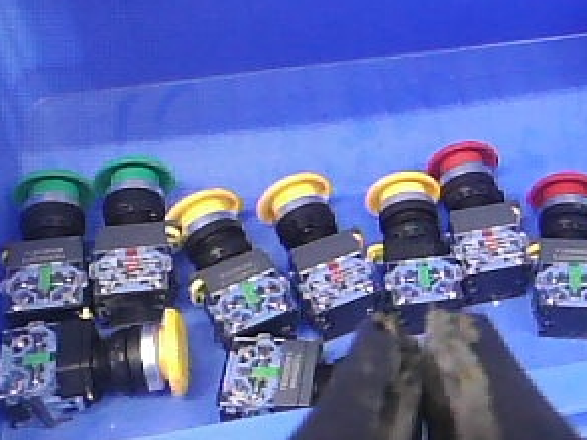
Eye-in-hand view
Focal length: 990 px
how far away is pixel (362, 166) from the camera in this shot
[A] 28.9cm [B] 53.7cm
B
Pixel (487, 61) is how far from pixel (362, 166)?
[A] 6.6cm [B] 4.0cm [C] 11.0cm
C
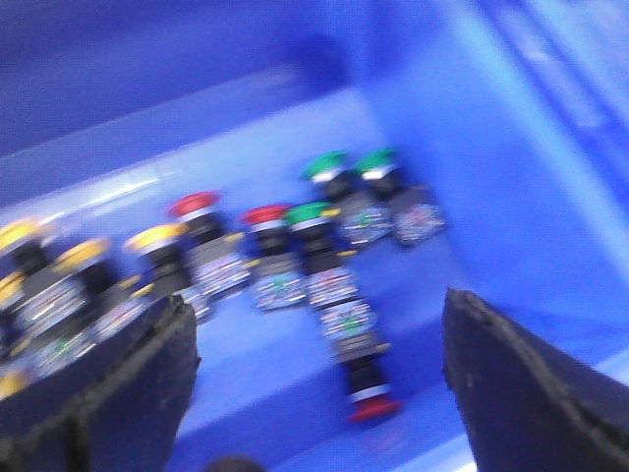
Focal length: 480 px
how far away is pixel (140, 387) from the camera in this shot
[A] 8.4cm [B] 13.2cm
A
Pixel (54, 30) is how far from pixel (404, 290)?
[A] 6.3cm [B] 2.9cm [C] 29.9cm [D] 13.7cm
C
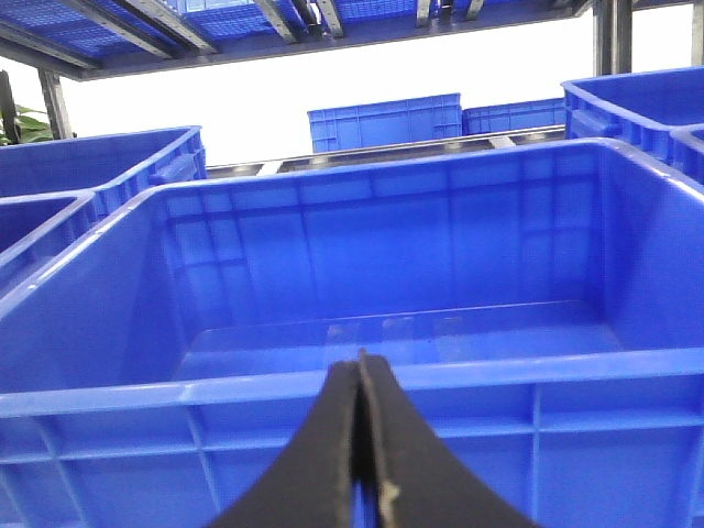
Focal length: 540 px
how far away is pixel (637, 267) from the camera in this shot
[A] 42.5cm [B] 23.5cm [C] 13.0cm
A
Pixel (154, 457) is how far from pixel (638, 360)?
[A] 71.9cm [B] 38.1cm [C] 135.4cm [D] 20.2cm
D
